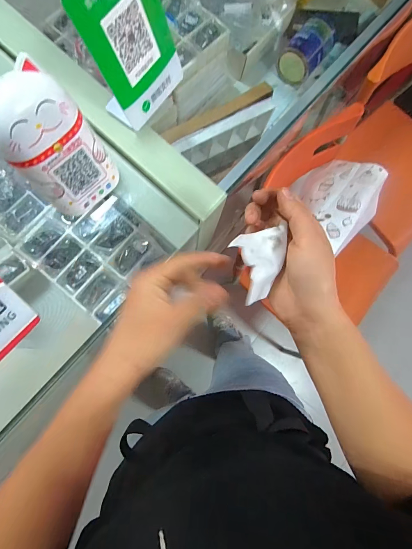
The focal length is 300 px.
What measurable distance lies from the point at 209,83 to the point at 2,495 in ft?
2.589

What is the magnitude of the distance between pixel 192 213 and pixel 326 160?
0.492 metres

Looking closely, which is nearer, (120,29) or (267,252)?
(267,252)

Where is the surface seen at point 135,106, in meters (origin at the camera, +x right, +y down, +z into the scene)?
(-0.094, -0.224, 0.398)

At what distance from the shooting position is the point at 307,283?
23.3 centimetres

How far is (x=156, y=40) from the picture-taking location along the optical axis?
1.236 ft

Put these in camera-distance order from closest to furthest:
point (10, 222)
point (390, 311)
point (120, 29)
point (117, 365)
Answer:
point (117, 365) < point (120, 29) < point (10, 222) < point (390, 311)

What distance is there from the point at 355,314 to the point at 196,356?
678 millimetres

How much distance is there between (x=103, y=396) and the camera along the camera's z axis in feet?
0.714

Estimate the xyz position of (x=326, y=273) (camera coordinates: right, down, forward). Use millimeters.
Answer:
(95, -1, 237)

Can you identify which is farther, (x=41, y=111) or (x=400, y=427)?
(x=41, y=111)

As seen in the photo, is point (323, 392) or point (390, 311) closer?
point (323, 392)

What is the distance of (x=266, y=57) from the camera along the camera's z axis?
788 millimetres

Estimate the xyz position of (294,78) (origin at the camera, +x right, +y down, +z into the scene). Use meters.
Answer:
(0.223, -0.491, 0.749)

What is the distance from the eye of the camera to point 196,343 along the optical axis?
1.348 m

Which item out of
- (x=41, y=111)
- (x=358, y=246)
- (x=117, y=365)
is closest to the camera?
(x=117, y=365)

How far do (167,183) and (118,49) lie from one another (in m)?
0.158

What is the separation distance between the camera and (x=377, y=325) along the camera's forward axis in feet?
6.110

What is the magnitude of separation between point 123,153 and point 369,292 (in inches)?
32.51

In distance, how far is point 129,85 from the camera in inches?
14.83

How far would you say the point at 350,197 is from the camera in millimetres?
661

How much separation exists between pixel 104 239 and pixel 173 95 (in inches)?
13.82

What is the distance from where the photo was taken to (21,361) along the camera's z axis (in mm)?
669
